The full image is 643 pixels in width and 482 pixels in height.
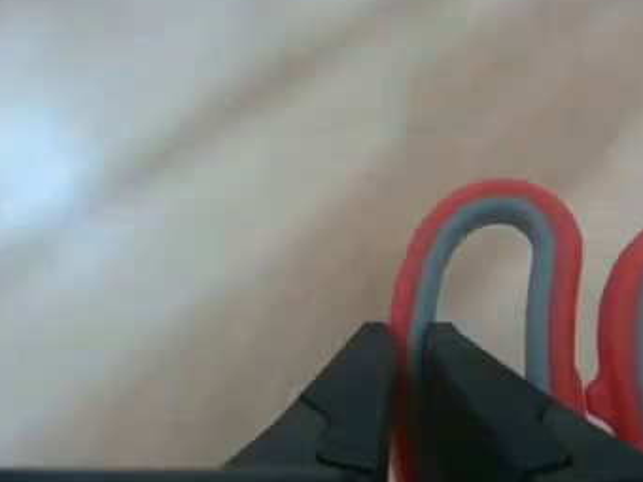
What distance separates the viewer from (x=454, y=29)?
0.694ft

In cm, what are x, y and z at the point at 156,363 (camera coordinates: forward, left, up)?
(15.5, 4.1, -3.1)

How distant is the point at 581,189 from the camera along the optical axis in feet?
0.56

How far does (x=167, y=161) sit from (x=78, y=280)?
0.04m

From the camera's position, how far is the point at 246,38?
219 mm

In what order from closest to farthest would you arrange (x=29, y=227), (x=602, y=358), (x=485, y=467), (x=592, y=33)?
1. (x=485, y=467)
2. (x=602, y=358)
3. (x=29, y=227)
4. (x=592, y=33)

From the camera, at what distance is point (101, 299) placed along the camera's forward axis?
167 millimetres

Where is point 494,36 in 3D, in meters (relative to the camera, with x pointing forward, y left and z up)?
(0.208, -0.060, 0.070)

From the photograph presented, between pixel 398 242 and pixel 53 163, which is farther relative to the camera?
pixel 53 163

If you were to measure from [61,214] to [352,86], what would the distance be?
99mm

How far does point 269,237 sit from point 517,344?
7.2 centimetres

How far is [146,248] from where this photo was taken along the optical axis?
175mm

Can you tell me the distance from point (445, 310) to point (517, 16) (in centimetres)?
11.9

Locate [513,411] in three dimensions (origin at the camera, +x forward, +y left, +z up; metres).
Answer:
(0.070, -0.022, -0.020)

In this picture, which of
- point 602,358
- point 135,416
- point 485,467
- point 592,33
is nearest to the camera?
point 485,467

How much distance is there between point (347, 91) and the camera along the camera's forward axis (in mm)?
200

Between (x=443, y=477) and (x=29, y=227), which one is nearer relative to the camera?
(x=443, y=477)

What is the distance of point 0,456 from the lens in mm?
147

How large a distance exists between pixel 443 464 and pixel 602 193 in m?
0.11

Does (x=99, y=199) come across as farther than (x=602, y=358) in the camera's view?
Yes

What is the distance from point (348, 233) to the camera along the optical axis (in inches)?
6.71

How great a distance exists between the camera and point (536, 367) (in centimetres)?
10.4

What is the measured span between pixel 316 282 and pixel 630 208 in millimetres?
89
